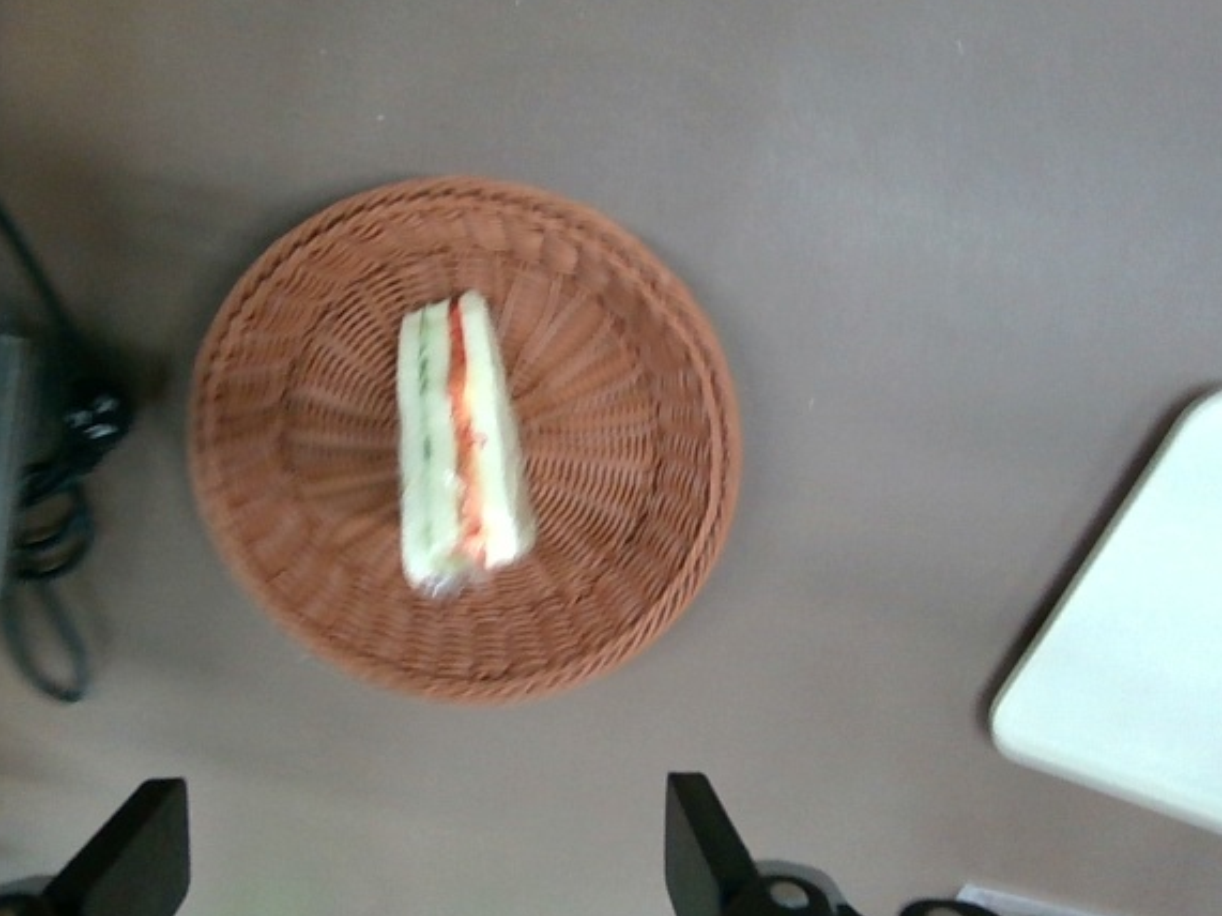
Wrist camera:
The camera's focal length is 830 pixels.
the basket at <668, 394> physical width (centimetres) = 29.0
